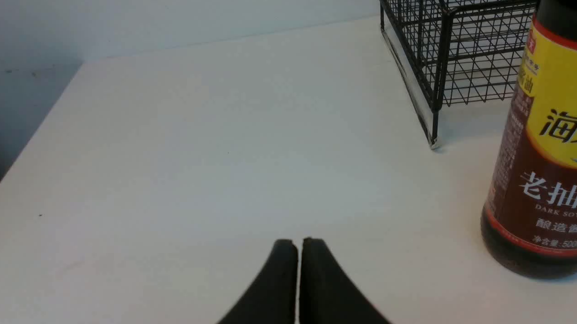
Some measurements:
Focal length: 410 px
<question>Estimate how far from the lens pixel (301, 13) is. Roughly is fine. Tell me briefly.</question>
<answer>Looks like 0.54m.</answer>
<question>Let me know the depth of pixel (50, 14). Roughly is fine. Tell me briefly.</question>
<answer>Somewhere near 0.52m.</answer>
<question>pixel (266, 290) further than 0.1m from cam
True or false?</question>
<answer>false</answer>
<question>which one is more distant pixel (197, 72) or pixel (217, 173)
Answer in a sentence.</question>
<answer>Pixel (197, 72) is further away.</answer>
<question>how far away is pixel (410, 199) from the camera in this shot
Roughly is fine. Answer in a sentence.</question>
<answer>Its depth is about 0.30m.</answer>
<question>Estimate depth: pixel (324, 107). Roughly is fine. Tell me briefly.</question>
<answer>Roughly 0.41m from the viewpoint.</answer>
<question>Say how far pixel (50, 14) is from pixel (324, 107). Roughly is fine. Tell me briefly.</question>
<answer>0.37m or so.</answer>
